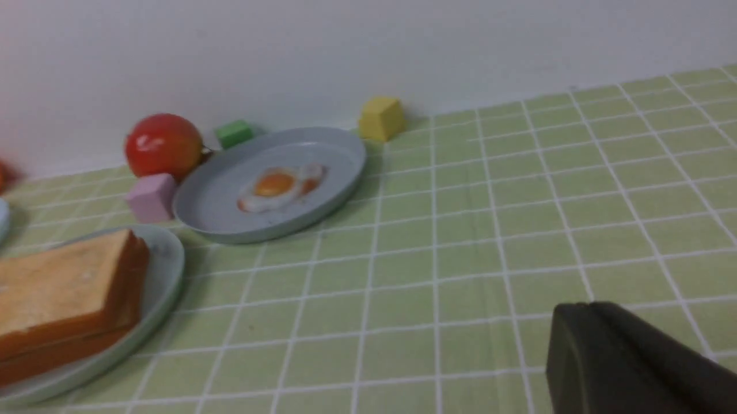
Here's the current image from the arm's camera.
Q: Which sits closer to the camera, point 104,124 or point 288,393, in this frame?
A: point 288,393
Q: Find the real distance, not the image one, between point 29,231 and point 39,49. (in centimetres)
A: 20.1
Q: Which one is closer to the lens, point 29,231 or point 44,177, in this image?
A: point 29,231
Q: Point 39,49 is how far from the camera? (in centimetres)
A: 57.6
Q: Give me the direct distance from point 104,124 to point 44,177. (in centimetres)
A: 12.3
